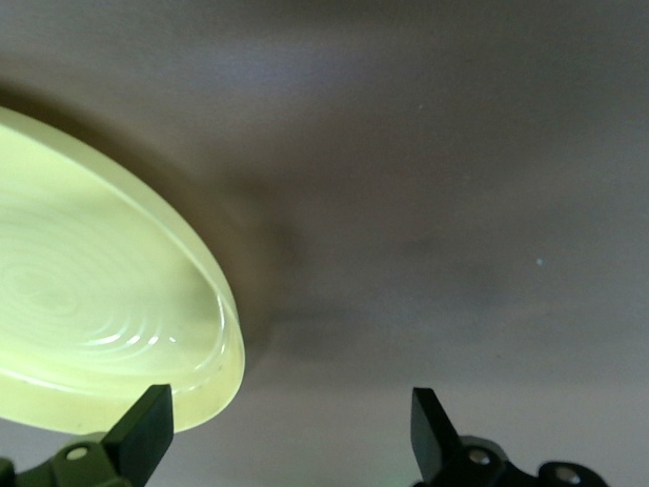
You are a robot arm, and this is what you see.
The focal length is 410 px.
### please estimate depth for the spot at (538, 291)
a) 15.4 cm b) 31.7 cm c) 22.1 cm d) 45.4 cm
a)

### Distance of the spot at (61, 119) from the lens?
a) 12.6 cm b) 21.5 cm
a)

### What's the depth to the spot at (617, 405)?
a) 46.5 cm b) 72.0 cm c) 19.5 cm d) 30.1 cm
c)

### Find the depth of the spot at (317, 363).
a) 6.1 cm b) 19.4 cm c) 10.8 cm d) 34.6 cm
b)

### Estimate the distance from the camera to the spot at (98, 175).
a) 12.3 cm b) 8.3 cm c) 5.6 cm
a)

